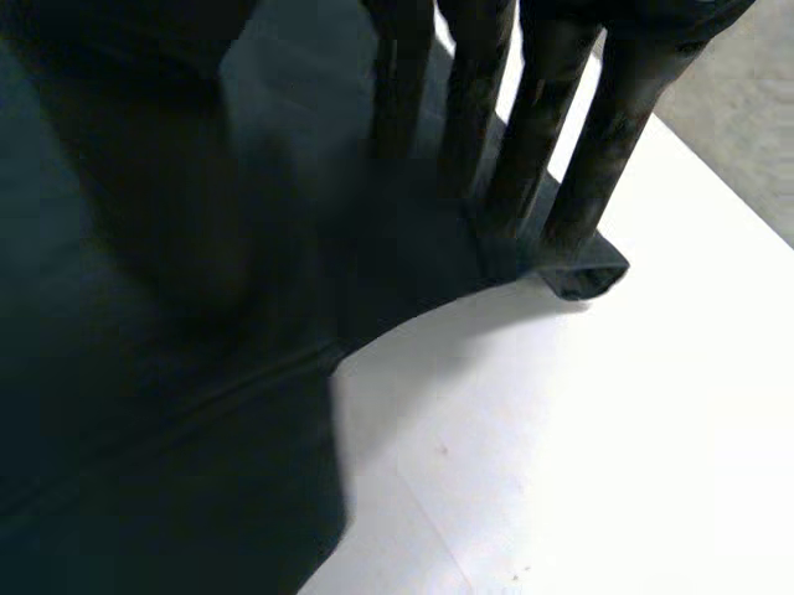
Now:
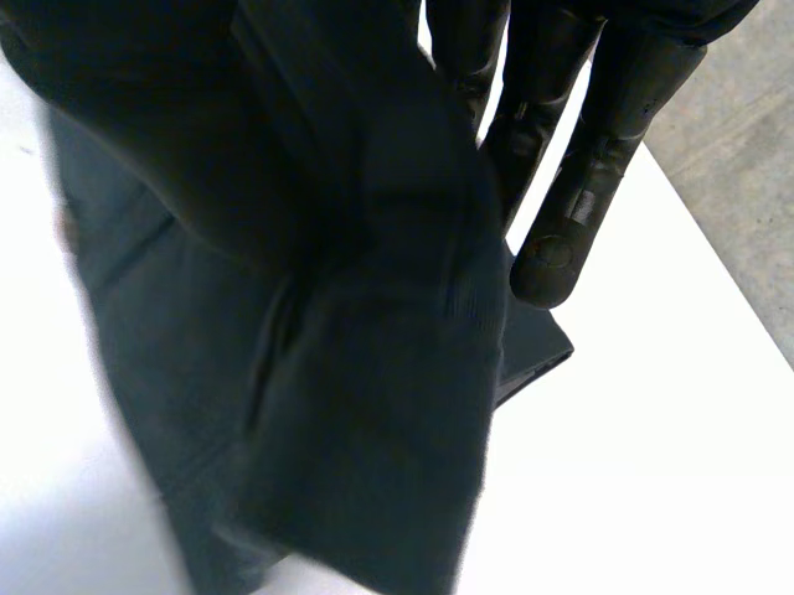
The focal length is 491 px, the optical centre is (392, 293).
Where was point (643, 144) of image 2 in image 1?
[590, 54]
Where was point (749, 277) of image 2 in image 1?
[735, 169]
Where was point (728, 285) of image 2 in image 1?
[716, 183]
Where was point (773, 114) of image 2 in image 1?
out of view
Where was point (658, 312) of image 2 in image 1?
[654, 224]
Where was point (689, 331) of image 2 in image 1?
[691, 238]
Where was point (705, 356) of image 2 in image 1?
[715, 261]
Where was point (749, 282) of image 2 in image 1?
[736, 174]
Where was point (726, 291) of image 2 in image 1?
[715, 190]
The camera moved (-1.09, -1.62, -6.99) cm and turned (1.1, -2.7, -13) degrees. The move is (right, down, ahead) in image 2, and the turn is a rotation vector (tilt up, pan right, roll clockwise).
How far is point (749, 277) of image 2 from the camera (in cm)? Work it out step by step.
In image 1: (735, 169)
Lens distortion: small
Corrected for the turn = (735, 169) rotated by (-1.1, 2.7, 13) degrees = (788, 260)
Parallax in x = 788 - 749 = 39 px
Pixels from centre = 788 - 392 = 396 px
Depth = (focal length * move right - pixels from centre * move ahead) / parallax = (491 * (-1.09) - 396 * (-6.99)) / 39 = (-535.19 - (-2768.04)) / 39 = 2232.85 / 39 = 57.3 cm
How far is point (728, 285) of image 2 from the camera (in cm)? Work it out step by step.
In image 1: (716, 183)
Lens distortion: small
Corrected for the turn = (716, 183) rotated by (-1.1, 2.7, 13) degrees = (765, 270)
Parallax in x = 765 - 728 = 37 px
Pixels from centre = 765 - 392 = 373 px
Depth = (focal length * move right - pixels from centre * move ahead) / parallax = (491 * (-1.09) - 373 * (-6.99)) / 37 = (-535.19 - (-2607.27)) / 37 = 2072.08 / 37 = 56.0 cm
